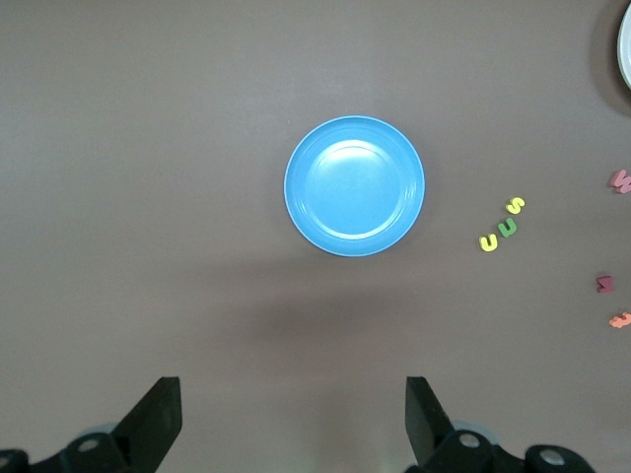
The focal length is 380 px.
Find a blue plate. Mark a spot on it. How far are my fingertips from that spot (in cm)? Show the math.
Where the fingertips would meet: at (294, 385), depth ≈ 16.4 cm
Blue plate: at (355, 186), depth ≈ 55.5 cm
Ahead = object depth - fingertip depth = 55.5 - 16.4 = 39.1 cm
Right of the fingertips ≈ 6.4 cm
Down from the fingertips ≈ -14.1 cm
Total distance = √(ahead² + right² + down²) = √(39.1² + 6.4² + (-14.1)²) = 42.1 cm
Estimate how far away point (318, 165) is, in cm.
55.0
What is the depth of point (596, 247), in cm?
58.3
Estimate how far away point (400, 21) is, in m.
0.523
